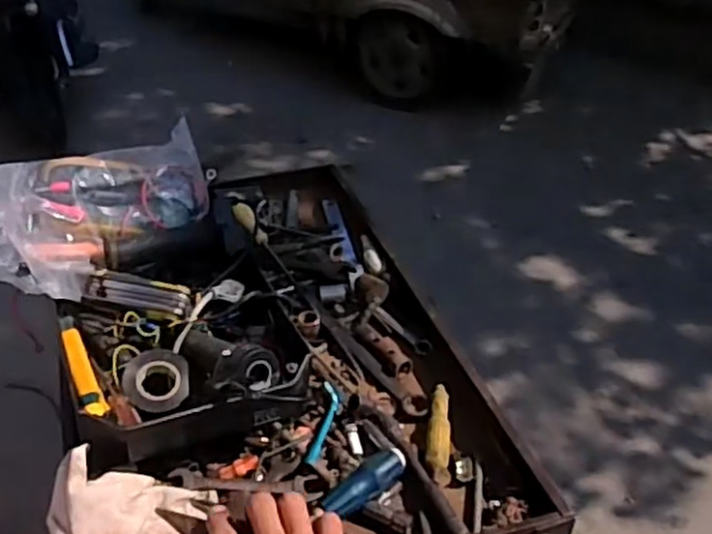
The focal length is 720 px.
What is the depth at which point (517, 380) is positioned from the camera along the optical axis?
1642 mm

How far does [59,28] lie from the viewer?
2.368 metres

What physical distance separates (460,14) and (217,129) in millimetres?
890

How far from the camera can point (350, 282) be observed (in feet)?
2.846

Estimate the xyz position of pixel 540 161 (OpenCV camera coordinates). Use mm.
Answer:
(641, -368, 2496)

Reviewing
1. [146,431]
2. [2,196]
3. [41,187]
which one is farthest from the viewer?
[41,187]

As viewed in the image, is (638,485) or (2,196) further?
(638,485)

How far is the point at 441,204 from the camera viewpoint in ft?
7.194

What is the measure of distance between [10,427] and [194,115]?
1.310m

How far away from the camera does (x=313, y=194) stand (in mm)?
1012

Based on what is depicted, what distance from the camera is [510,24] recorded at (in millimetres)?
2334

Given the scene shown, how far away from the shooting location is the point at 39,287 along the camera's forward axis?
66.7cm

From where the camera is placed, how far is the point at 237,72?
273.8 cm

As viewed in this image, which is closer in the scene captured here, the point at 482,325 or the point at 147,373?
the point at 147,373

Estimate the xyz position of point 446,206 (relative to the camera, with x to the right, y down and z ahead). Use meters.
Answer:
(0.275, -0.184, 2.184)

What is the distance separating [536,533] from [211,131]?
6.811 feet

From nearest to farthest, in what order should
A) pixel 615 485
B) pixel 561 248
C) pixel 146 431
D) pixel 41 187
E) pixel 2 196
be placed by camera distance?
pixel 146 431
pixel 2 196
pixel 41 187
pixel 615 485
pixel 561 248

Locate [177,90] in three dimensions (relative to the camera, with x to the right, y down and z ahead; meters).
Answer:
(-0.652, -0.645, 2.627)

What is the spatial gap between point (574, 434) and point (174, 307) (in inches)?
40.99

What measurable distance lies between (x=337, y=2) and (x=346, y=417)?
6.825 ft

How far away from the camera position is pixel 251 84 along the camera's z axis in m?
2.636

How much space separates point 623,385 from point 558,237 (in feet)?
1.914

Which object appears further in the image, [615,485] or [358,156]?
[358,156]
